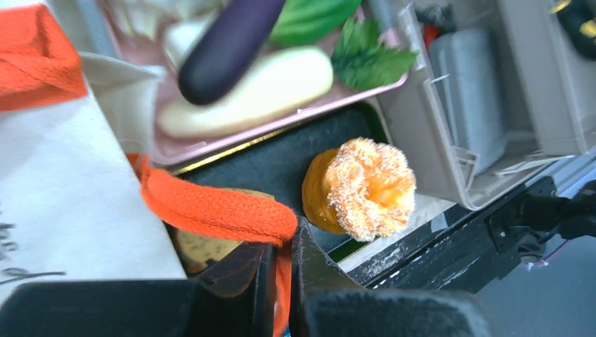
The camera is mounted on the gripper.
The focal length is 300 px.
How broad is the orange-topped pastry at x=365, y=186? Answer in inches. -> Roughly 5.2 in
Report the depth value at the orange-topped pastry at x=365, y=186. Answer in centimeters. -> Roughly 34.4 cm
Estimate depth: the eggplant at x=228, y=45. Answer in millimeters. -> Roughly 262 mm
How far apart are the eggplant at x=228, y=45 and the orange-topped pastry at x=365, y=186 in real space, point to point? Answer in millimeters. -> Roughly 203 mm
